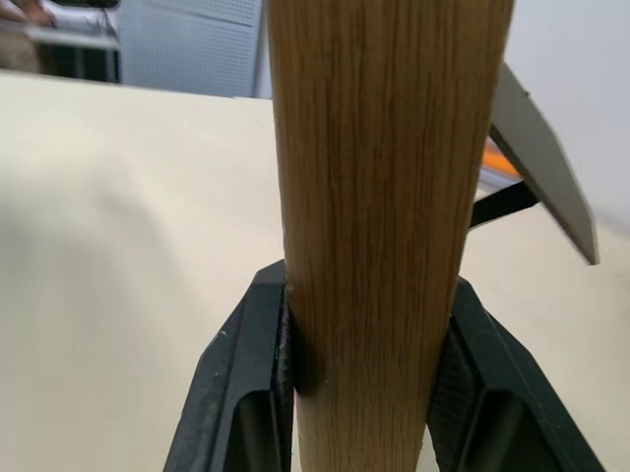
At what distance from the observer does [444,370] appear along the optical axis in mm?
69

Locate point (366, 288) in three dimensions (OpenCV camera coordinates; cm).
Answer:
(0.9, 0.8, 6.1)

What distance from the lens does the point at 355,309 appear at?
0.206 feet

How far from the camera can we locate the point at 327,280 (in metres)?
0.06

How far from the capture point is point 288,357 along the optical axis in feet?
0.22

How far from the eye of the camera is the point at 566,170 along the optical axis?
0.10 metres

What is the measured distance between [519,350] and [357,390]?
0.094ft

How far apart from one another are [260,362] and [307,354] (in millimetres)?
13

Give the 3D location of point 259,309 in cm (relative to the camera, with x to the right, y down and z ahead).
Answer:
(-1.0, 1.3, 7.0)

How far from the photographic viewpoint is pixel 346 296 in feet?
0.20

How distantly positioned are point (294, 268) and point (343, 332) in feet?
0.04

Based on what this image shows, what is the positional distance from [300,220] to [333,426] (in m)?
0.05

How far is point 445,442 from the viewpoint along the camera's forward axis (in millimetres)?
68

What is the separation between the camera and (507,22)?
5.1cm

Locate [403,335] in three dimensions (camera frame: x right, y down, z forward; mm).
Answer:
(15, 17, 65)

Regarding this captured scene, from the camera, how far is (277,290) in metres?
0.07
